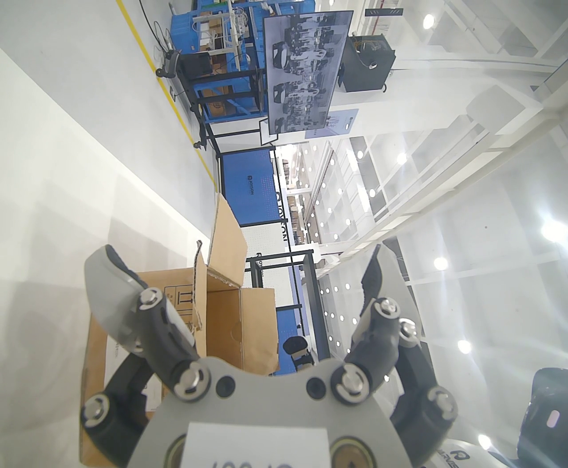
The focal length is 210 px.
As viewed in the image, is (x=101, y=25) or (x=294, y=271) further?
(x=294, y=271)

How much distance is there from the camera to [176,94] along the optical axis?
2.33 meters

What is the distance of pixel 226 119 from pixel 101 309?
3618 millimetres

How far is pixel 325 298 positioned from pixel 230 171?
4800 mm

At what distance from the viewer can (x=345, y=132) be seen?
3562 mm

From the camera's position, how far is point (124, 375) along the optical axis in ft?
0.25

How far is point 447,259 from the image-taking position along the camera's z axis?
4.26m

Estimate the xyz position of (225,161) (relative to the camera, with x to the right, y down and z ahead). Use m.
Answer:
(-0.868, -1.426, 3.958)

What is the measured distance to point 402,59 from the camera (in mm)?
2937

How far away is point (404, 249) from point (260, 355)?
5.40m

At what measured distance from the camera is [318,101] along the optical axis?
2.62m

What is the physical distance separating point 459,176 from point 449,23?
255.8 cm

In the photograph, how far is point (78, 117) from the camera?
1.01 meters

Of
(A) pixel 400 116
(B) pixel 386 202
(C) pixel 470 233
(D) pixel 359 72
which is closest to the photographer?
(D) pixel 359 72

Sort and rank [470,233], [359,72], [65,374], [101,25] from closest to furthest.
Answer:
[65,374] < [101,25] < [359,72] < [470,233]

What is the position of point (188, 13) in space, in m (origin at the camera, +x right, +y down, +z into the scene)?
(-0.995, -2.679, 2.339)

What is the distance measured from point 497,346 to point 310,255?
5096 millimetres

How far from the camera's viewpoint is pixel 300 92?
8.142 ft

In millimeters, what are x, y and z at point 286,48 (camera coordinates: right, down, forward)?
(153, -1898, 2050)

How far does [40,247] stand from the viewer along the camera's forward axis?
8.36 inches

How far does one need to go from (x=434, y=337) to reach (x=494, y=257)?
197.8cm

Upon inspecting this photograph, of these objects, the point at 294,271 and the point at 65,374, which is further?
the point at 294,271
